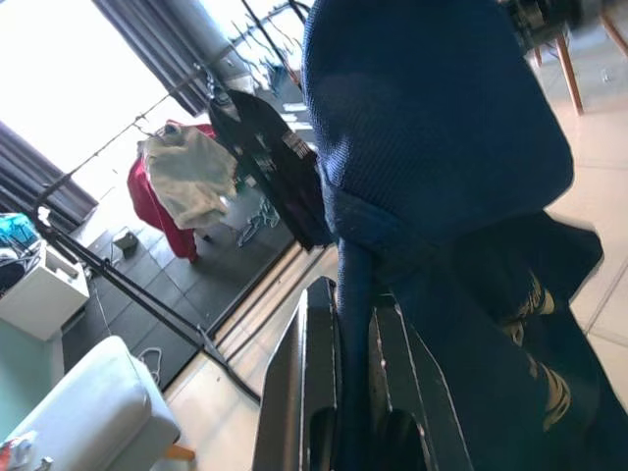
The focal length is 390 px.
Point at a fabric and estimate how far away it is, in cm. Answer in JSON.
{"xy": [190, 169], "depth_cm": 111.1}
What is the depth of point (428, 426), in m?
0.061
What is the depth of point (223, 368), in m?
1.180
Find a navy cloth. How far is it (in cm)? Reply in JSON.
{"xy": [445, 156], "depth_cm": 9.5}
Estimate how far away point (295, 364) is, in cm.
7.2
